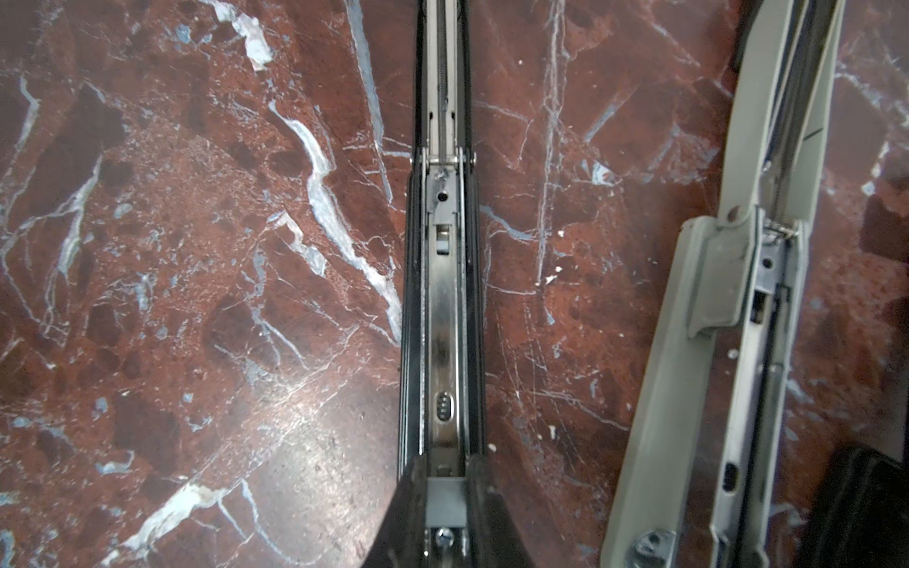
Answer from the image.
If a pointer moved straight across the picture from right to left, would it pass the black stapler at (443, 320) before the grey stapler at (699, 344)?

no

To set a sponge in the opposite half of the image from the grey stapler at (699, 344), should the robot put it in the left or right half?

left

